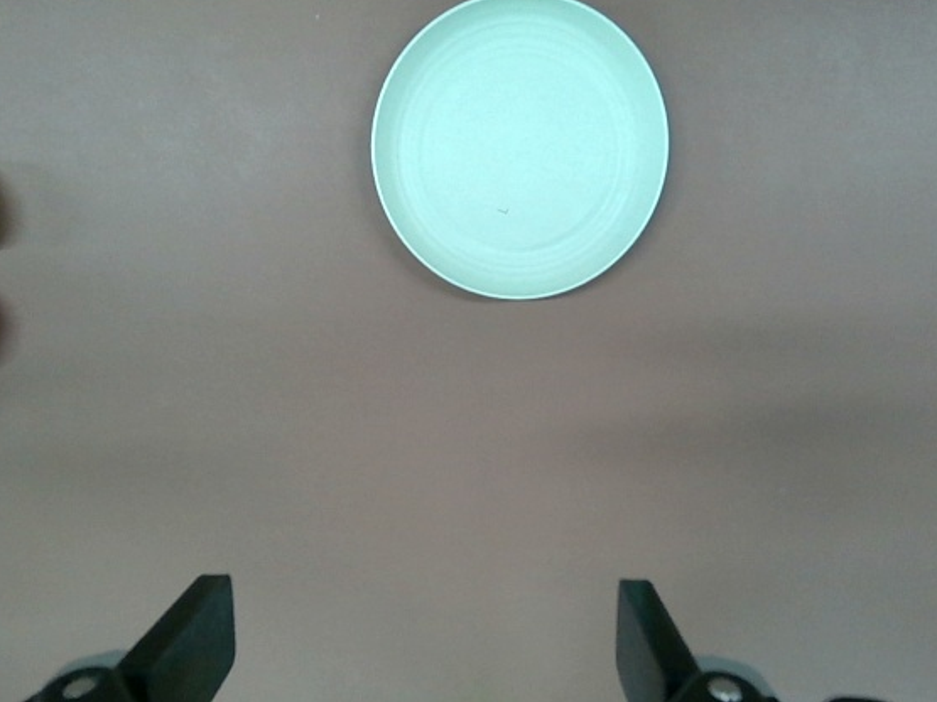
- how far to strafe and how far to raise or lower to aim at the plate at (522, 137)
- right 5.2 cm and up 19.0 cm
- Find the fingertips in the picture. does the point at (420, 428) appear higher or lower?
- higher
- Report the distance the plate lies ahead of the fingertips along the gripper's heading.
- 37.5 cm
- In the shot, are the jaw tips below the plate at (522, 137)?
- yes
